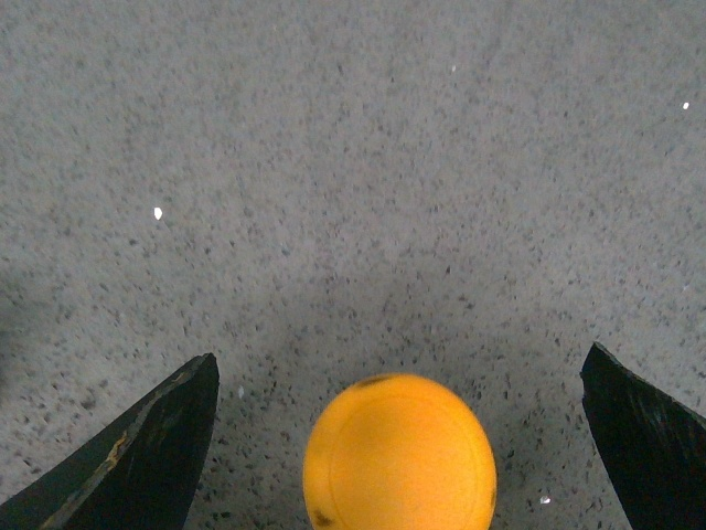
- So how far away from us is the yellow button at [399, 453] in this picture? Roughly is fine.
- Maybe 3in.
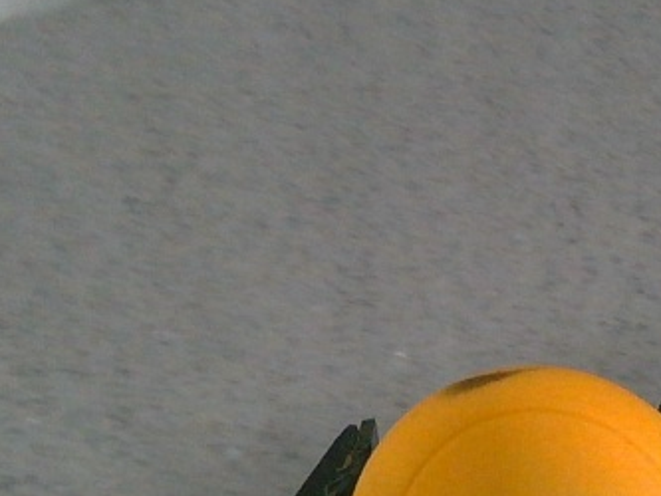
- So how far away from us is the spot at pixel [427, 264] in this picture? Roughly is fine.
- Maybe 13in.
